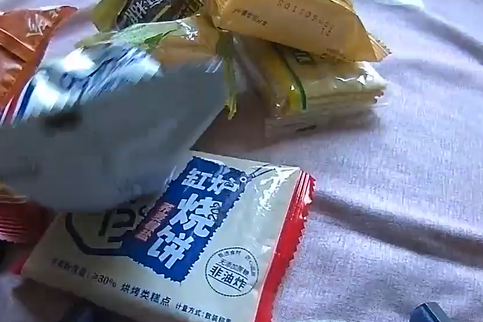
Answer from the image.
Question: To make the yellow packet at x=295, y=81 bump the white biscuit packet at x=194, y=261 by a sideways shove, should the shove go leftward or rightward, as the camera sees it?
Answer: leftward

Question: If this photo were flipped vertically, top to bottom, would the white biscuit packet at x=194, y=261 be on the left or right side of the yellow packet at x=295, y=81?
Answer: left

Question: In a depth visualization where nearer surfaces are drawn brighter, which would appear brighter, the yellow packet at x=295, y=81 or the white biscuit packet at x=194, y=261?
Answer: the white biscuit packet

